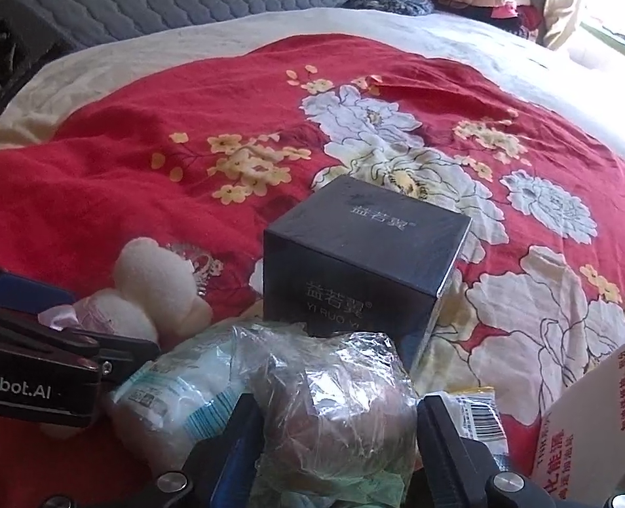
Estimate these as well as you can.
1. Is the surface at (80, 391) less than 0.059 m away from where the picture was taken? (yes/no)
No
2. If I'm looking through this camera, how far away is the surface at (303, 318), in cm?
17.2 cm
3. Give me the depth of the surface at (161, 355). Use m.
0.168 m
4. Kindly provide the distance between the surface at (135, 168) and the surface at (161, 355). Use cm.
18.4 cm
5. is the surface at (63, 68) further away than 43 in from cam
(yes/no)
No
